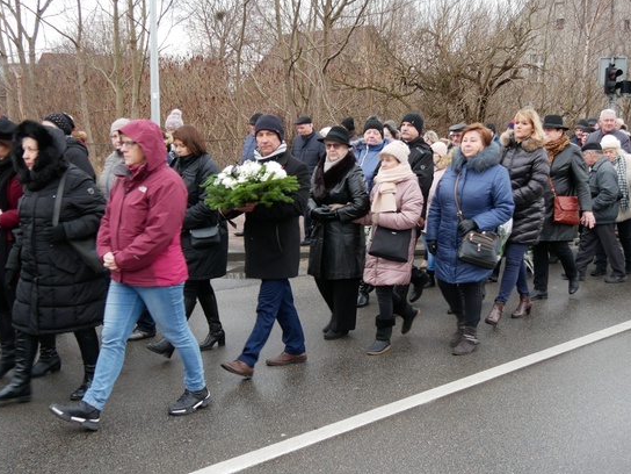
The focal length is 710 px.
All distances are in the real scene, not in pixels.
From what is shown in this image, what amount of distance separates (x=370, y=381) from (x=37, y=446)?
2.42 meters

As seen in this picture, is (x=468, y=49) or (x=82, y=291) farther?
(x=468, y=49)

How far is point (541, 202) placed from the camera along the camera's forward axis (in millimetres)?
7304

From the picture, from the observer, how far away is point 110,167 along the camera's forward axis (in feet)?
22.8

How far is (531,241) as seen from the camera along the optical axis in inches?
282

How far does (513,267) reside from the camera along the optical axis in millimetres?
7117

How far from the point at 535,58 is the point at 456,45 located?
493 cm

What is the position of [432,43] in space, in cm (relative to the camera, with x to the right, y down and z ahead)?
(274, -454, 1649)

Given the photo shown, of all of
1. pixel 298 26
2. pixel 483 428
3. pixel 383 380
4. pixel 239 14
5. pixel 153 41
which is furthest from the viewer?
pixel 239 14

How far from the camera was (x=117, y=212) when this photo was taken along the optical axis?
459cm

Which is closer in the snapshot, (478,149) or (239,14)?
(478,149)

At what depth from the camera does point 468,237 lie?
603 centimetres

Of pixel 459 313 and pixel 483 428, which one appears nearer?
pixel 483 428

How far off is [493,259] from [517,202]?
4.42ft

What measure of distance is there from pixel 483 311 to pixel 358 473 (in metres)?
3.99

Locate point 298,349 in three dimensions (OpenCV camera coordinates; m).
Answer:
(-0.14, 0.93, 5.89)

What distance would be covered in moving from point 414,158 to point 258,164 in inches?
141

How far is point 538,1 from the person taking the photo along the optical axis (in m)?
18.2

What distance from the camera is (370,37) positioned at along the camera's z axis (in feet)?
56.0

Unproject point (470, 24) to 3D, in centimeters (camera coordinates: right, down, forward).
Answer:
(371, -507, 1680)

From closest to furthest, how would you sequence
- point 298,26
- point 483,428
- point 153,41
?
point 483,428 → point 153,41 → point 298,26

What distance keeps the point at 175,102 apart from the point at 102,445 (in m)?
19.5

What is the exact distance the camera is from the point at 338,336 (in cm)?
664
